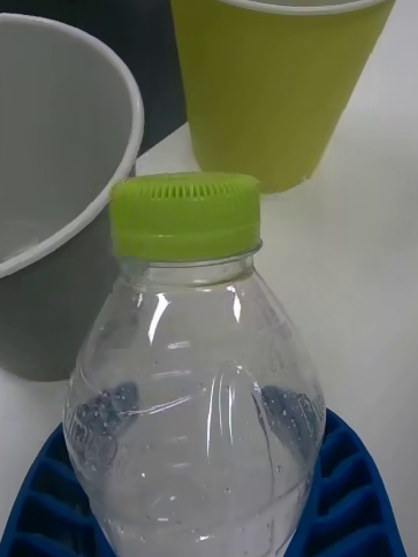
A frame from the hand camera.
Q1. Which is nearer in depth, point column 40, row 426 or point column 17, row 9?
A1. Point column 40, row 426.

Q2. Depth to point column 283, row 162, please.
A2. 46.0 cm.

Q3. Could you estimate how far point column 280, row 241 is from the camera?
A3. 48.0 cm.

